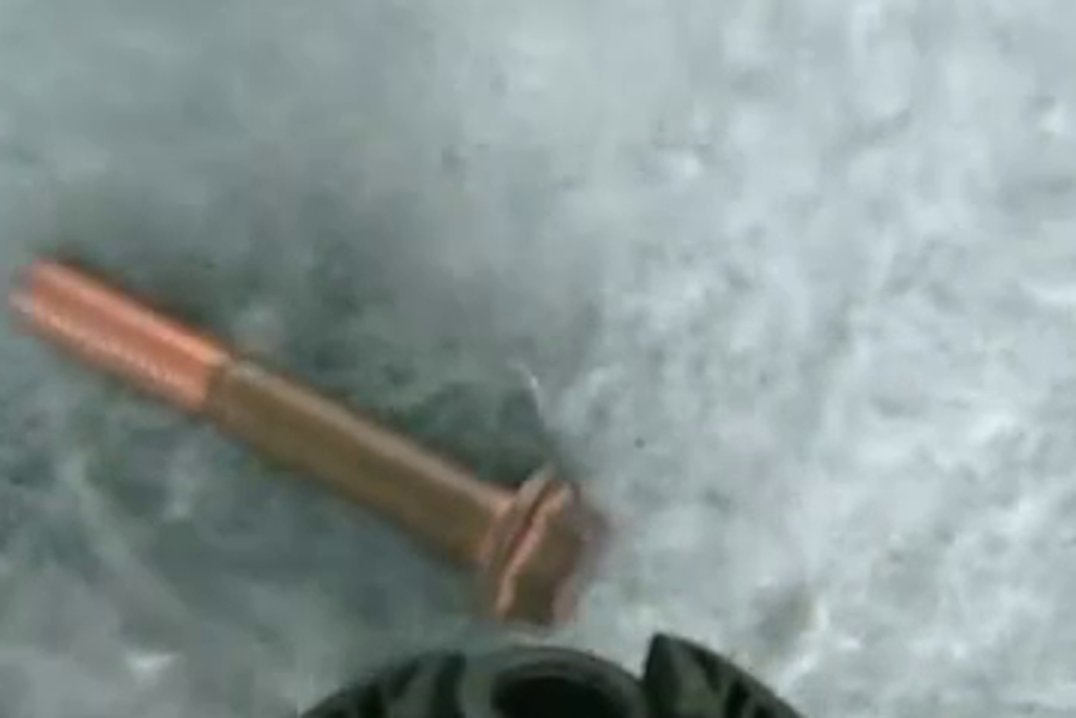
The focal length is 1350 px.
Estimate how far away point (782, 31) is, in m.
0.158
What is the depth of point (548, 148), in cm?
15.9
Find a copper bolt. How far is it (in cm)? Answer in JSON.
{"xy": [530, 539], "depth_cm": 14.5}
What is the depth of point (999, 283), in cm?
15.5
